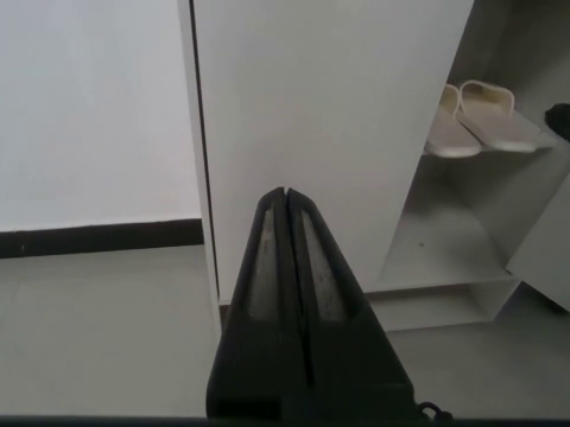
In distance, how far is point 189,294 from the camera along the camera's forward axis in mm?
686

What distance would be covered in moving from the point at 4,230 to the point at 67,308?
19.6cm

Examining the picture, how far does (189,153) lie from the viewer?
650 millimetres

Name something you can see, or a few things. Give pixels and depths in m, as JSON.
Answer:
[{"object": "bottom shelf", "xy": [445, 248], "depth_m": 0.650}]

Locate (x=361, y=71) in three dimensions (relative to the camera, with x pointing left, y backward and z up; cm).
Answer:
(-6.5, -34.3, 12.2)

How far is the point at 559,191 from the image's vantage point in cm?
52.0

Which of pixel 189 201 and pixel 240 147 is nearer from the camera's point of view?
pixel 240 147

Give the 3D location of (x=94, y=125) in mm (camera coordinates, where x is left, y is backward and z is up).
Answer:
(300, -590, 139)

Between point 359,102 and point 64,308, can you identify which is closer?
point 359,102

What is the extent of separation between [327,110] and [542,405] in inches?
22.46

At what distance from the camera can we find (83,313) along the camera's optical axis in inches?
25.48

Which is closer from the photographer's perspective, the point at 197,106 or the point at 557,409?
the point at 197,106

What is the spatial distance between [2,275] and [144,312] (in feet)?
0.963

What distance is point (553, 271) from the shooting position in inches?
22.16

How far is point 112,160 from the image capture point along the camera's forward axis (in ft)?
2.077

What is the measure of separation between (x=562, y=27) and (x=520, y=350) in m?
0.485

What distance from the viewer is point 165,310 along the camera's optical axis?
2.169ft

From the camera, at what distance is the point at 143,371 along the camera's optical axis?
583 millimetres
